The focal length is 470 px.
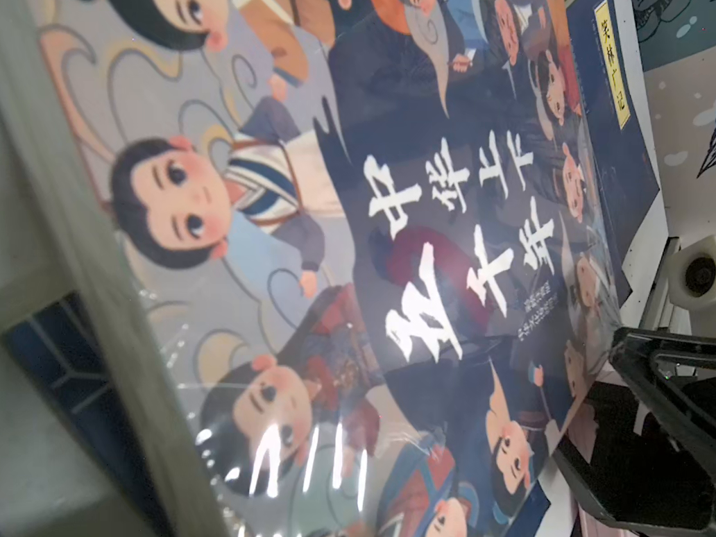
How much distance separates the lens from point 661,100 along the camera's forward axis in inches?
23.71

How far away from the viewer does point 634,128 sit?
0.41 m

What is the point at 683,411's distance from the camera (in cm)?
15.5

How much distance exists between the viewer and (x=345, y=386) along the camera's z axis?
105 millimetres

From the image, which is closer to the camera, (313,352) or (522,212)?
(313,352)

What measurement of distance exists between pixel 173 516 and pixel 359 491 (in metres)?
0.04

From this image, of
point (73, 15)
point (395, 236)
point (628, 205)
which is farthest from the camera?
point (628, 205)

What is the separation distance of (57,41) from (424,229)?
0.292ft

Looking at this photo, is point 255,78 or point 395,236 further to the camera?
point 395,236

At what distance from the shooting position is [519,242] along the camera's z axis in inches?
6.86

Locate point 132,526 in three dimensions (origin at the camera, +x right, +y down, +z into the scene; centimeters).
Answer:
(-4.7, 5.1, 9.9)

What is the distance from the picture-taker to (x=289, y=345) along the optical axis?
96mm

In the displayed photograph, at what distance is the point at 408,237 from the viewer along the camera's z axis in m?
0.13

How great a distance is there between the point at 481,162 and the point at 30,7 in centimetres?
12.6

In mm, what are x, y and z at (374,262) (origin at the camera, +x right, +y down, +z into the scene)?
(5, -1, 117)

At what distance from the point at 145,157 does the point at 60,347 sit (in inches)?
1.44

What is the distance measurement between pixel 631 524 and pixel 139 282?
0.24m

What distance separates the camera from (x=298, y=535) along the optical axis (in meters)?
0.09

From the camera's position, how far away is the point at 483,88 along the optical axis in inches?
6.71

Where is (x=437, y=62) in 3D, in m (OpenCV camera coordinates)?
(0.026, -0.060, 0.151)

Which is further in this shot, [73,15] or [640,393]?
[640,393]

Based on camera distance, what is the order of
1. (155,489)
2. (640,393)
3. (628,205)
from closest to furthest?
1. (155,489)
2. (640,393)
3. (628,205)

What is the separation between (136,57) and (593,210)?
0.23m
